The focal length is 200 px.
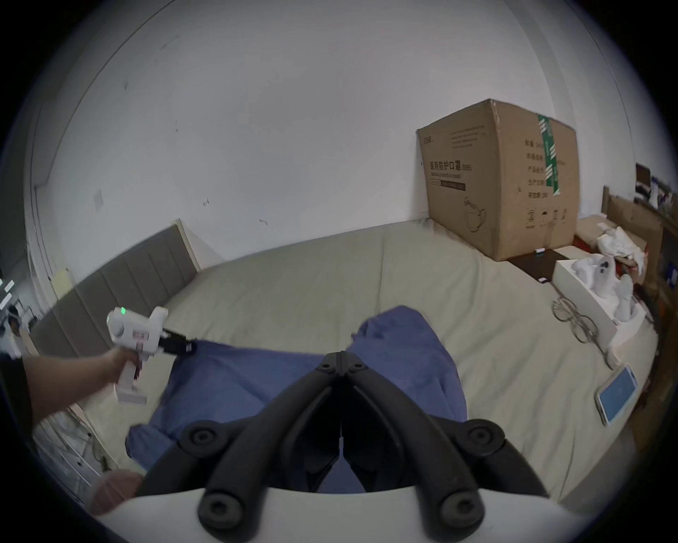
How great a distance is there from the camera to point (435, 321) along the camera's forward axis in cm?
37.5

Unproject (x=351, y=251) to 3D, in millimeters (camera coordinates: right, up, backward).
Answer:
(53, 79, -798)

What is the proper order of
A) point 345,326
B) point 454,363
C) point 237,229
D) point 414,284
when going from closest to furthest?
point 454,363 < point 345,326 < point 414,284 < point 237,229

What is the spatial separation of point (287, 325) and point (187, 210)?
1.119 meters

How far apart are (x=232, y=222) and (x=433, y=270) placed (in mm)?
1074

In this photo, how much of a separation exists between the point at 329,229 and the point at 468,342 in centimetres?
90.4

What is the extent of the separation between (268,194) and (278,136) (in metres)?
0.322

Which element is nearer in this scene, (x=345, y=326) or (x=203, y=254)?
(x=345, y=326)

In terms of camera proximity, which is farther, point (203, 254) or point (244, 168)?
point (203, 254)

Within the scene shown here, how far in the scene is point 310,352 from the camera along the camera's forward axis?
379 mm

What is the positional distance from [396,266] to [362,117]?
30.88 inches

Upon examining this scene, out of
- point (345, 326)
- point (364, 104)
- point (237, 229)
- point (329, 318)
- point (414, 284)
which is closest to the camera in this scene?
point (345, 326)

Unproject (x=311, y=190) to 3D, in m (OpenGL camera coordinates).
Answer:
(-0.140, 0.426, -0.984)

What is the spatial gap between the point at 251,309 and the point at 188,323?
0.282 m

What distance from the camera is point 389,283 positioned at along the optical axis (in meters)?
0.535

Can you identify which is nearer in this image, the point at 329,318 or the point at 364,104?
the point at 329,318

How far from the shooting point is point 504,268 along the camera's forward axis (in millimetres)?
462

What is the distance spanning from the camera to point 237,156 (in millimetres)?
881

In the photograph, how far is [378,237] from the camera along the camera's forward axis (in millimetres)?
891

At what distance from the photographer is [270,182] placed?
3.149 feet

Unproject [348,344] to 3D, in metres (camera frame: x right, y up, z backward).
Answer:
(0.019, -0.143, -0.377)

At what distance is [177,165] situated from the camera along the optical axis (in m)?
0.863

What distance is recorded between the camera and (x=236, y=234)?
1.085 m
